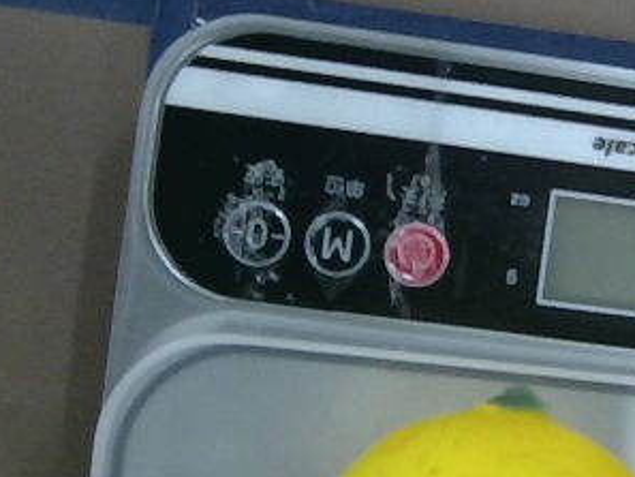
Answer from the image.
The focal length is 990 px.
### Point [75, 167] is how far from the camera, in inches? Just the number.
8.0

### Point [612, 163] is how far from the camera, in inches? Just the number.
7.0

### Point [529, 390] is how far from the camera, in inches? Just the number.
6.6

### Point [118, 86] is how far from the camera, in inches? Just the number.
8.0

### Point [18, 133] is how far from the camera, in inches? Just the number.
8.0

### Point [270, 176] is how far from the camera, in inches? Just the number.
7.1

